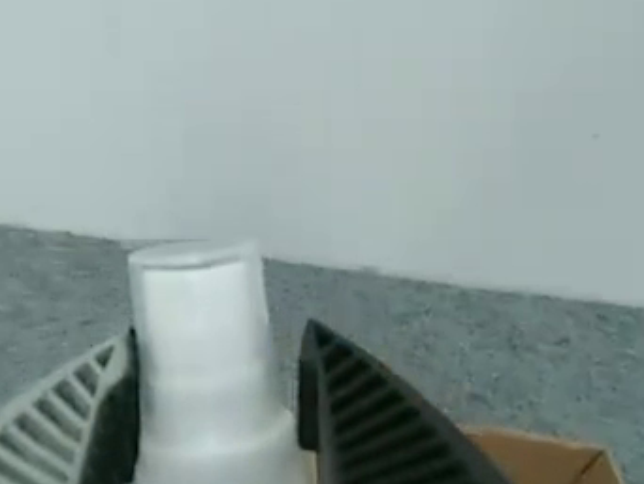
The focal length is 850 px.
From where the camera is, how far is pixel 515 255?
2.151 ft

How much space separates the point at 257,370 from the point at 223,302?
1.2 cm

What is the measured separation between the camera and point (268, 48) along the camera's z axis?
53.4cm

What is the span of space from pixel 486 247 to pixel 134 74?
290mm

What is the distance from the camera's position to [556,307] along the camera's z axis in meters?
0.616

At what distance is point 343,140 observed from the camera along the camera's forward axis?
1.919 ft

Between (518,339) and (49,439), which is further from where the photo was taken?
(518,339)

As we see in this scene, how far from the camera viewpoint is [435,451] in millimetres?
99

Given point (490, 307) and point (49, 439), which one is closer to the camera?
point (49, 439)

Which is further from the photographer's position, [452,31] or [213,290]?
[452,31]

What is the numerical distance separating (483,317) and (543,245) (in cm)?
8.9

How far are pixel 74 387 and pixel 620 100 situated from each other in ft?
1.738

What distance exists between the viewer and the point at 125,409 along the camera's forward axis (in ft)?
0.386

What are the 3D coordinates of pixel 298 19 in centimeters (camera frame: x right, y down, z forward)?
(-1.4, -13.7, 52.2)

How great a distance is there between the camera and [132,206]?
1.958 feet

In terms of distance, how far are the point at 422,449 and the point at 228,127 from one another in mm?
490

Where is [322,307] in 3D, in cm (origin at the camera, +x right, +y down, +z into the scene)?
(0.0, 4.4, 56.5)

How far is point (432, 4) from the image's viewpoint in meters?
0.520

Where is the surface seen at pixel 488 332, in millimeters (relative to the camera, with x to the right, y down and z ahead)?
(112, 61, 589)

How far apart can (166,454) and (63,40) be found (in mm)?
448

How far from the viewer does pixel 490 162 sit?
599 mm
